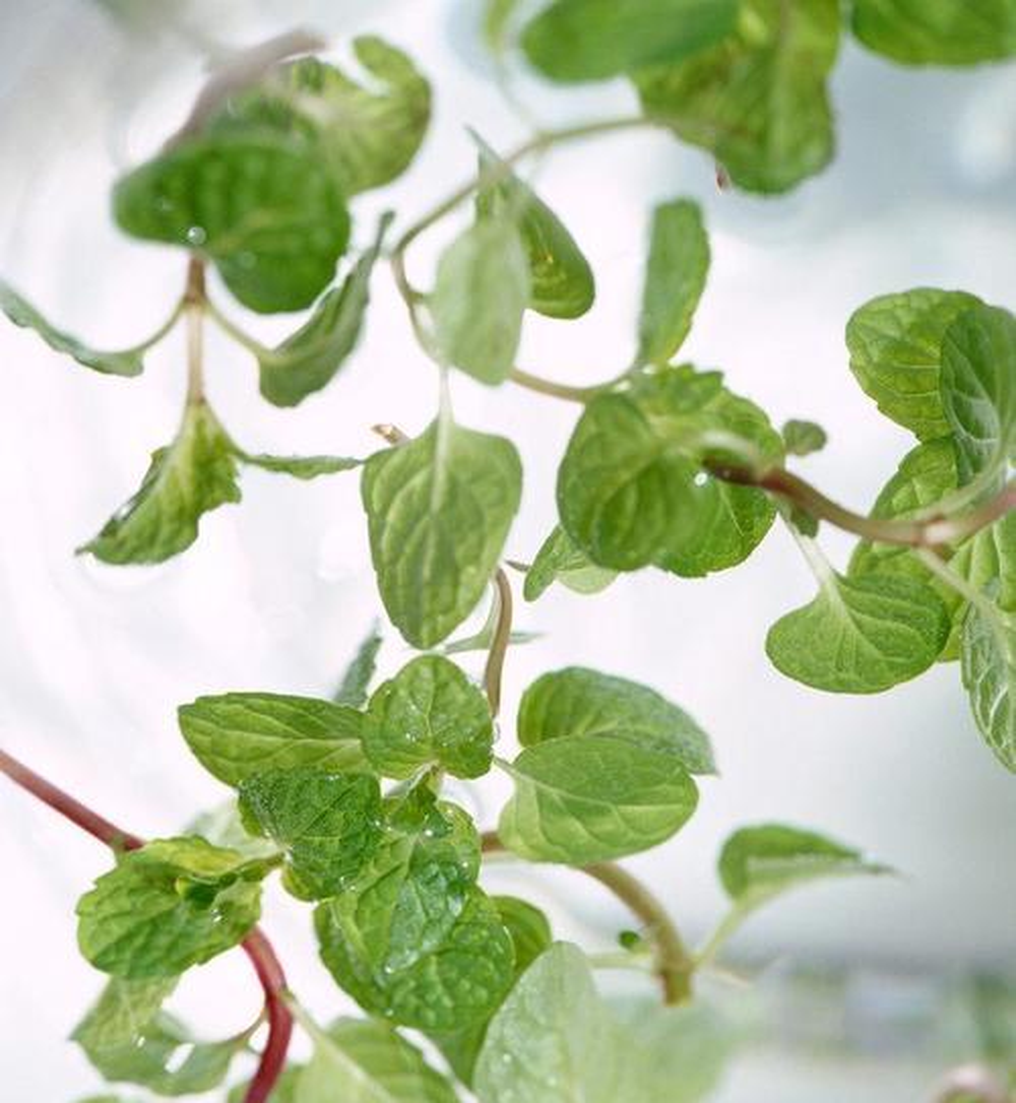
viewer distance to the pointed leaf @ x=439, y=525 (cm)	34.2
distance the pointed leaf @ x=439, y=525 to the plant stem @ x=643, y=911 (cm)	10.8
the mint foliage @ x=169, y=909 camera distance (cm)	38.5
camera proximity the spot at pixel x=746, y=340 vs the plant stem @ x=643, y=911	plant stem @ x=643, y=911
camera-to-spot at pixel x=626, y=198 distance (cm)	55.3
the spot at pixel x=783, y=309 range from camera (cm)	56.4
distance from camera to the spot at pixel x=271, y=783 (cm)	36.4
